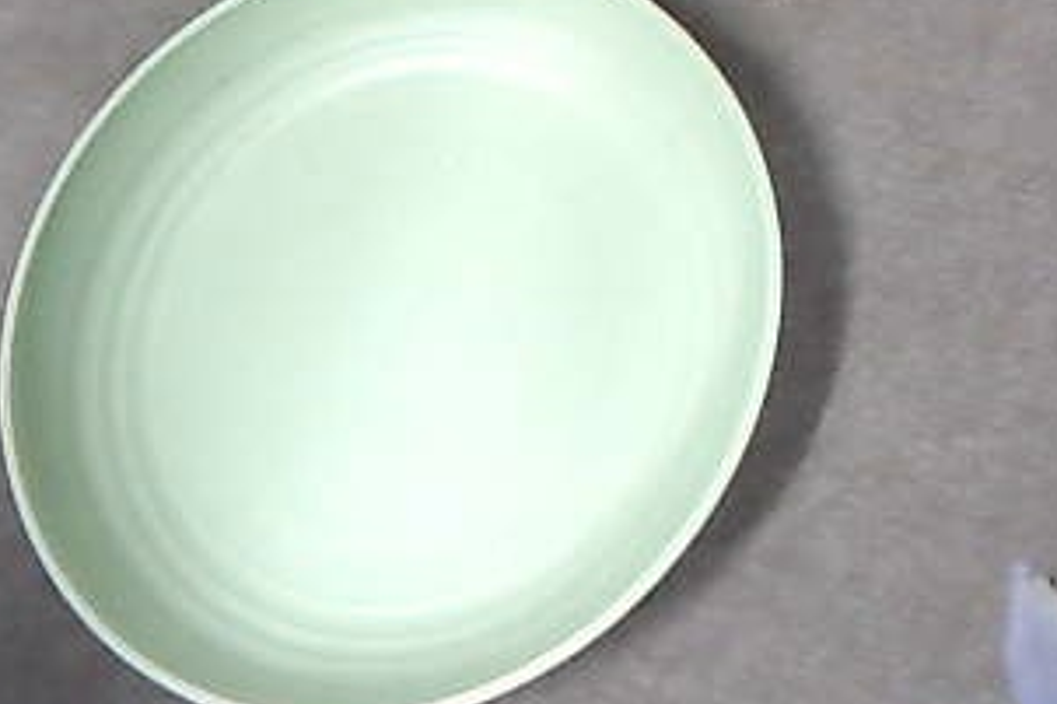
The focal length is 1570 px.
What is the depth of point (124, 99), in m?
0.408
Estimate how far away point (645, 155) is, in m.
0.377
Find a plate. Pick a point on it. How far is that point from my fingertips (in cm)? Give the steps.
Where the fingertips would meet: at (489, 643), depth ~ 13.4 cm
Plate: at (393, 327), depth ~ 38.8 cm
Ahead = object depth - fingertip depth = 38.8 - 13.4 = 25.4 cm
Right of the fingertips ~ -2.4 cm
Down from the fingertips ~ -2.9 cm
Straight-line distance = sqrt(ahead**2 + right**2 + down**2) = sqrt(25.4**2 + (-2.4)**2 + (-2.9)**2) = 25.7 cm
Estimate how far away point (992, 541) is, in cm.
33.6
